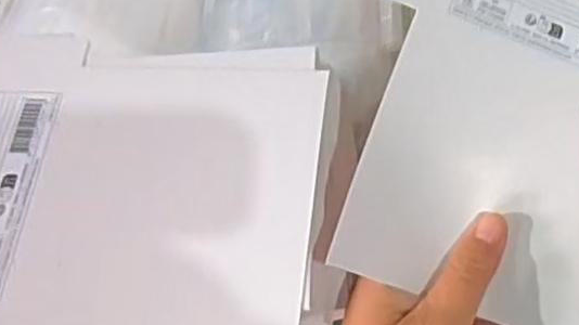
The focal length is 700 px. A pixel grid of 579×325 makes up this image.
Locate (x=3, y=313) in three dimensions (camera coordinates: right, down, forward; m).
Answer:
(-0.116, 0.063, 0.339)

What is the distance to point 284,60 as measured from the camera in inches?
14.03

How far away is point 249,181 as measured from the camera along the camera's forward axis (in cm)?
33.7

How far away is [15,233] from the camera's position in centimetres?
35.3

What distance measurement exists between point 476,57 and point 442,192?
6.6 centimetres

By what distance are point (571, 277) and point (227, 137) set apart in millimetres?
176

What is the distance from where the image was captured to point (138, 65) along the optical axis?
0.379 metres

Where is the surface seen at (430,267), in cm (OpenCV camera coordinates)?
(6.4, 4.7, 31.3)

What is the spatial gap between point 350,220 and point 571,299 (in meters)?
0.109

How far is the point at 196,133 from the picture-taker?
1.162 ft

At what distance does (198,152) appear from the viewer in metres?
0.349

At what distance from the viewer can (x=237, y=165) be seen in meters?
0.342

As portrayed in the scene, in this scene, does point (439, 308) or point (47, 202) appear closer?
point (439, 308)

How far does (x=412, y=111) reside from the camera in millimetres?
321

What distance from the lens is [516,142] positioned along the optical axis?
0.321 m

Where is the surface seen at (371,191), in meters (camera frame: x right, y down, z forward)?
(0.037, 0.013, 0.316)

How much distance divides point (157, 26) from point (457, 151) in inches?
8.18

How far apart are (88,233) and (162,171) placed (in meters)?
0.040

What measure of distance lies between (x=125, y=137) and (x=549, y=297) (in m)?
0.214
